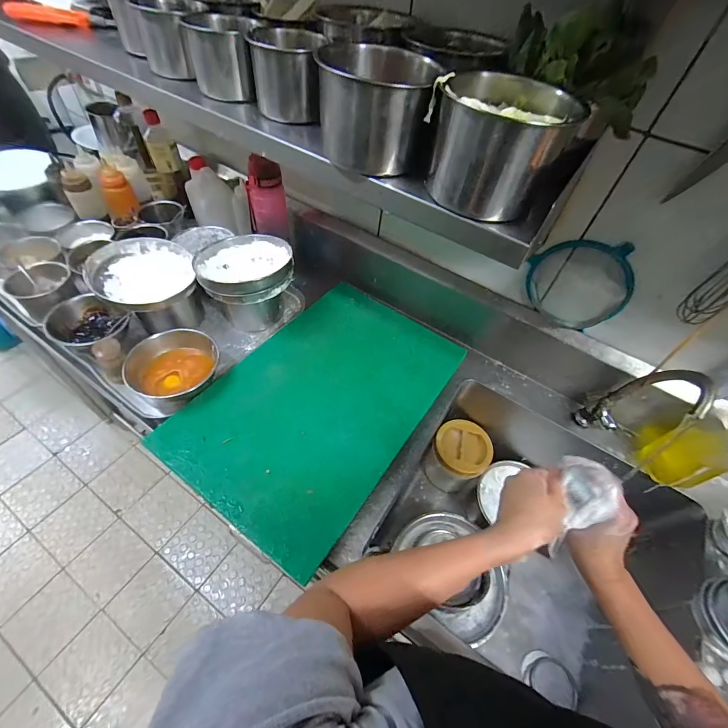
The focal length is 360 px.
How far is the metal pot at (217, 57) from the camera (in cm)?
55.9
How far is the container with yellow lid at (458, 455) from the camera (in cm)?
93.4
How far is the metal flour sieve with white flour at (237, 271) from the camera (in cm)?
79.0
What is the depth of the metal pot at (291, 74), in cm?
53.6
